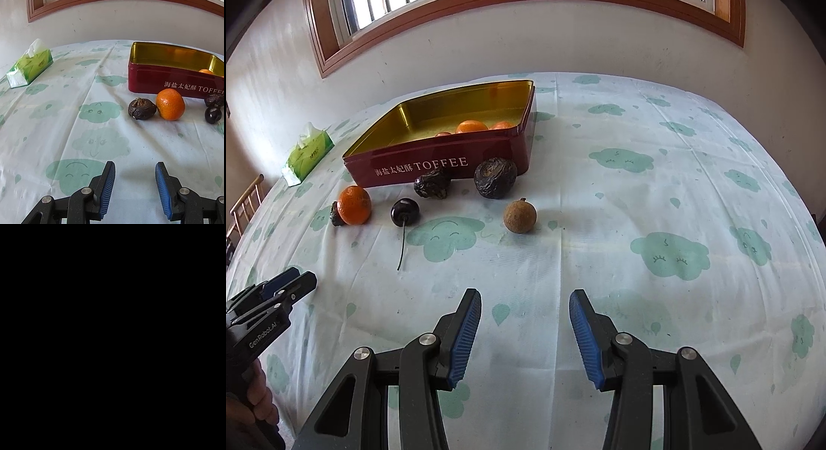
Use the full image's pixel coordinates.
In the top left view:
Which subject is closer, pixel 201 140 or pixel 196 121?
pixel 201 140

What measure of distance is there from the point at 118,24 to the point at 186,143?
66.9 cm

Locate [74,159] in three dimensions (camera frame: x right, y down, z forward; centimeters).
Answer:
(-4.4, 5.1, 14.2)

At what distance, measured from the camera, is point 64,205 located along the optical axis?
6.5cm

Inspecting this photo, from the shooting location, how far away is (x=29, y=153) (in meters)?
0.15

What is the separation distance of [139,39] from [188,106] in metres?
0.57

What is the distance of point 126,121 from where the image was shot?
17.6cm

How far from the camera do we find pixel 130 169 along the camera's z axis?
12.7cm

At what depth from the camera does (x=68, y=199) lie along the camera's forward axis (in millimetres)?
70

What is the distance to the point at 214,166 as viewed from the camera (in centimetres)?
11.1

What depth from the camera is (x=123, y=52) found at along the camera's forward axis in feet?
1.32

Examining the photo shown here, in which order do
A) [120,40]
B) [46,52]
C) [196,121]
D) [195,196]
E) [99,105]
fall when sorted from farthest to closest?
[120,40], [46,52], [99,105], [196,121], [195,196]

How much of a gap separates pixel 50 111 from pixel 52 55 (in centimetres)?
40.5

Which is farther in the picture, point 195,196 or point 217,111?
point 217,111

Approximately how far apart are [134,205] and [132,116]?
11.3 centimetres

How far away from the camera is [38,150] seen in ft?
0.51

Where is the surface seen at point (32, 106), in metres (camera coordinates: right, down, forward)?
(-0.156, -0.015, 0.231)
